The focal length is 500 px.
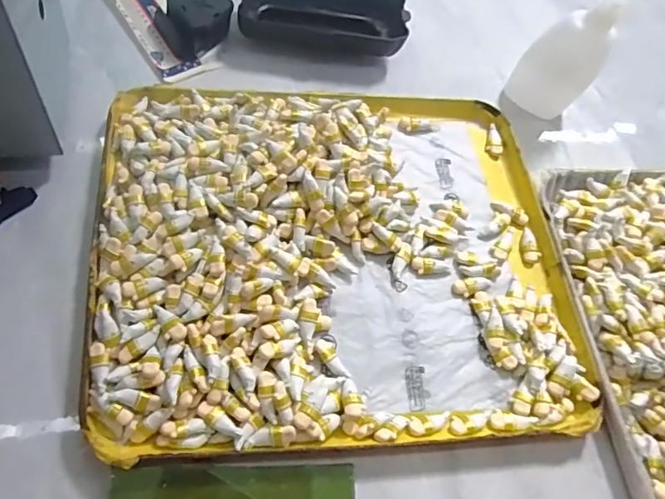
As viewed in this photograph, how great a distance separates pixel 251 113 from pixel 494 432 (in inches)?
8.29

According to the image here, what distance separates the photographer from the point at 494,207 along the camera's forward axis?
1.032ft

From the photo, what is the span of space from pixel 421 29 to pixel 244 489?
0.324m

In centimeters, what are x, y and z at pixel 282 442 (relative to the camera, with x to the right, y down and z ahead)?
(-2.3, 8.3, 21.9)

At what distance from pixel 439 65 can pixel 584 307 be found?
187 mm

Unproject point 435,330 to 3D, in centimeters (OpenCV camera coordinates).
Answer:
(5.2, 4.1, 27.1)

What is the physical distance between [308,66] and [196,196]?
5.56 inches

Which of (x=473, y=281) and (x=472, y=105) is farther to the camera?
(x=472, y=105)

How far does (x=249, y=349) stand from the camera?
233mm

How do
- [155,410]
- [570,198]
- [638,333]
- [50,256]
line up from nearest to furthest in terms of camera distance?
[155,410] → [50,256] → [638,333] → [570,198]

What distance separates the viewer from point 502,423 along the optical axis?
0.837ft

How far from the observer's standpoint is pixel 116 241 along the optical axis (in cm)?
23.5

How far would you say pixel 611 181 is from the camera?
32.8 cm

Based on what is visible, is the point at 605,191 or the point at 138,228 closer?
the point at 138,228

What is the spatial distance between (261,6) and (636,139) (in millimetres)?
273

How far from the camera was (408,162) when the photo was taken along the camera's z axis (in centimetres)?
31.4

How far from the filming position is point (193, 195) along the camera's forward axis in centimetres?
25.2

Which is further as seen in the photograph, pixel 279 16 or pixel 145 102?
pixel 279 16

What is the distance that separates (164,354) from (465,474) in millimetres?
150

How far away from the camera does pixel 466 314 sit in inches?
11.03

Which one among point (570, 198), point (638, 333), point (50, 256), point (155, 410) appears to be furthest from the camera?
point (570, 198)

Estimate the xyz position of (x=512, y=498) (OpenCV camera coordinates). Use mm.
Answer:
(80, 114, 247)

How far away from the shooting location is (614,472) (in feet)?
0.864
